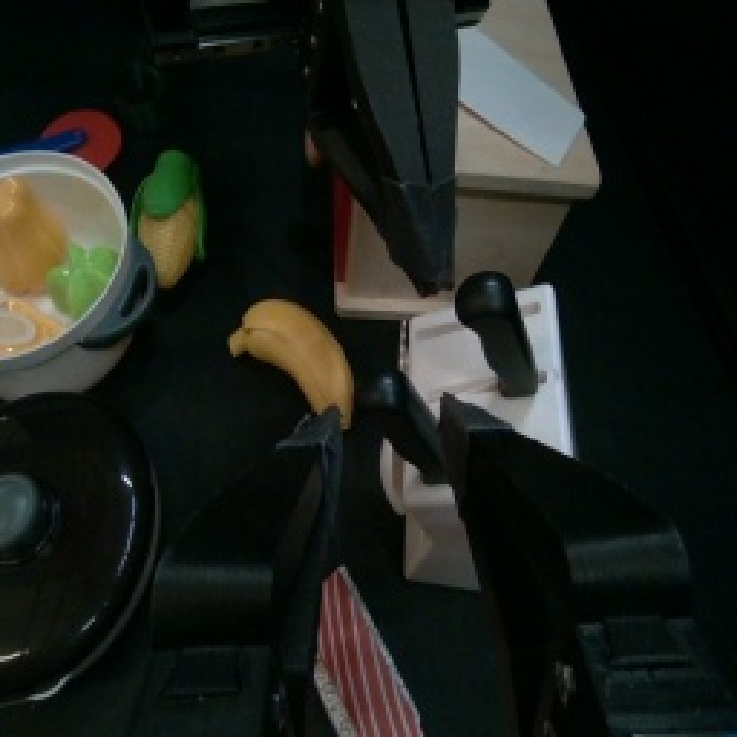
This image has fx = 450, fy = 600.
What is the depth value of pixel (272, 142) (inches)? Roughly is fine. 15 in
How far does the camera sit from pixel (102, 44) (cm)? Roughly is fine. 41 cm
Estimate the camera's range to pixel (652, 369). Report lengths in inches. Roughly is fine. 13 in
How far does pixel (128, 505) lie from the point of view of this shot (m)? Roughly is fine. 0.23 m
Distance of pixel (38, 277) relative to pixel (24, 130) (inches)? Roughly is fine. 5 in
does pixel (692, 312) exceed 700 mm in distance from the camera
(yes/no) no
